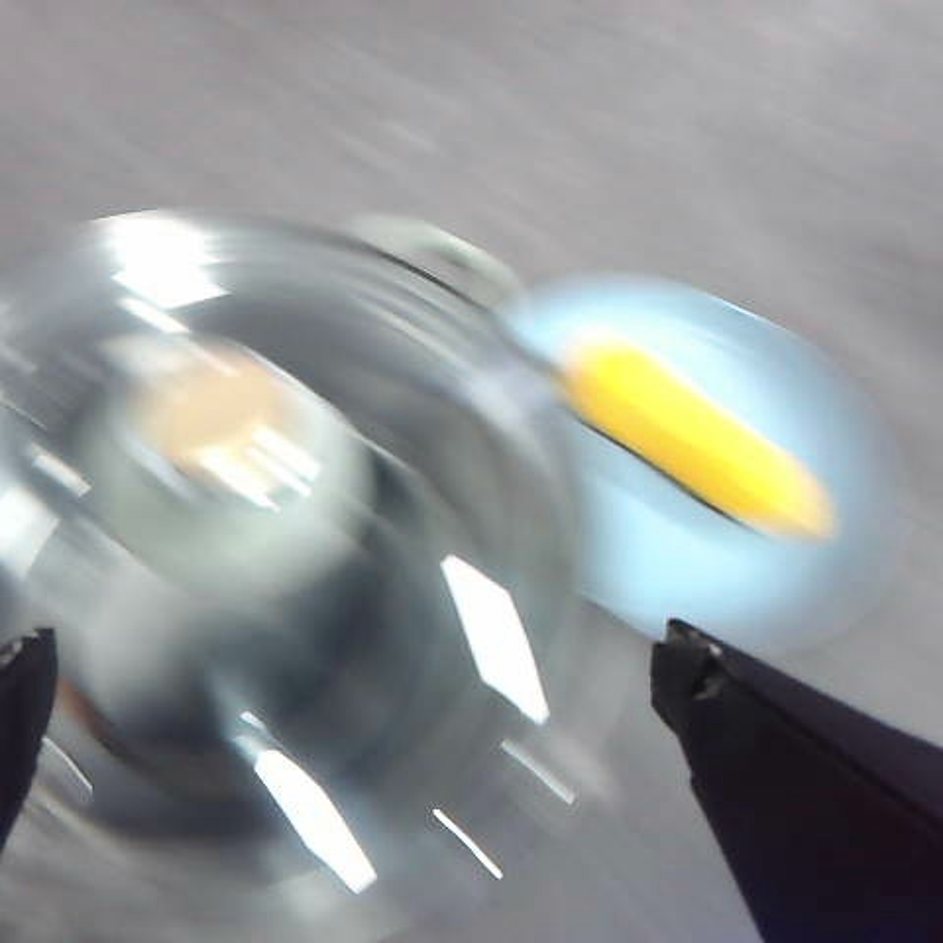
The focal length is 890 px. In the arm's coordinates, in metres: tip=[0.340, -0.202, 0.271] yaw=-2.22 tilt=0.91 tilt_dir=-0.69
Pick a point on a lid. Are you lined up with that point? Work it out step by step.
Lid: pixel (238, 452)
Spot straight below the gripper: (329, 886)
Offset right in the picture ≈ -0.028 m
Offset up in the picture ≈ 0.074 m
Picture right, in the arm's axes = (cos(yaw), sin(yaw)) = (cos(-2.22), sin(-2.22)) = (-0.605, -0.797)
Picture up, in the arm's axes = (-sin(yaw), cos(yaw)) = (0.797, -0.605)
Move = offset right * picture right + offset up * picture up = -0.028 * (-0.605, -0.797) + 0.074 * (0.797, -0.605) = (0.076, -0.022) m
Goal = tip + move = (0.340, -0.202) + (0.076, -0.022) = (0.416, -0.224) m
Distance to move = sqrt(0.076^2 + (-0.022)^2) = 0.079 m
Lined up (within 0.02 m)? 0.079 >= 0.02, so no
